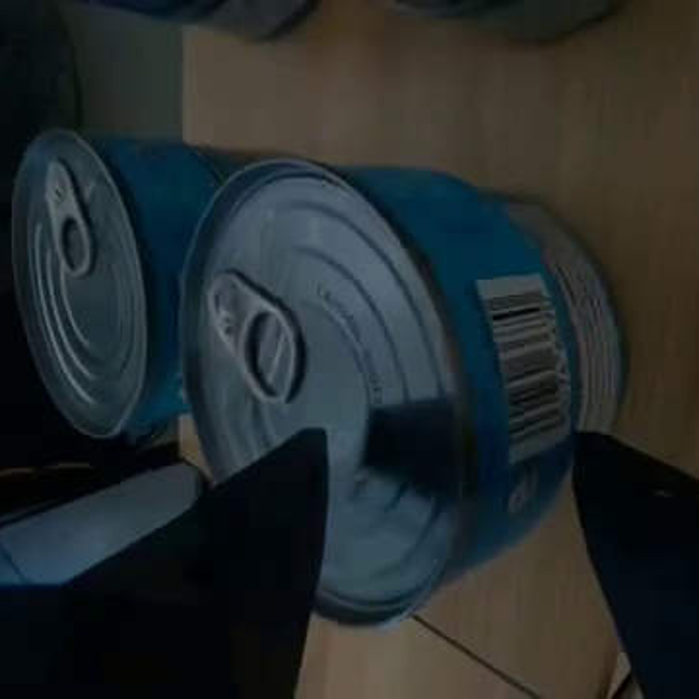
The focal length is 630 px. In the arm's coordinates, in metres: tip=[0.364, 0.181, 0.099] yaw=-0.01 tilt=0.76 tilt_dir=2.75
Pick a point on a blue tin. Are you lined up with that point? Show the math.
Blue tin: at (383, 379)
Spot straight below the gripper: (462, 464)
Gap right in the picture ≈ -0.008 m
Gap up in the picture ≈ 0.016 m
Picture right, in the arm's axes = (cos(yaw), sin(yaw)) = (cos(-0.01), sin(-0.01)) = (1.000, -0.010)
Picture up, in the arm's axes = (-sin(yaw), cos(yaw)) = (0.010, 1.000)
Move = gap right · picture right + gap up · picture up = -0.008 · (1.000, -0.010) + 0.016 · (0.010, 1.000) = (-0.008, 0.016) m
Target = tip + move = (0.364, 0.181) + (-0.008, 0.016) = (0.356, 0.197) m
Length of the move = √((-0.008)² + 0.016²) = 0.018 m
Lined up (within 0.02 m)? 0.018 < 0.02, so yes
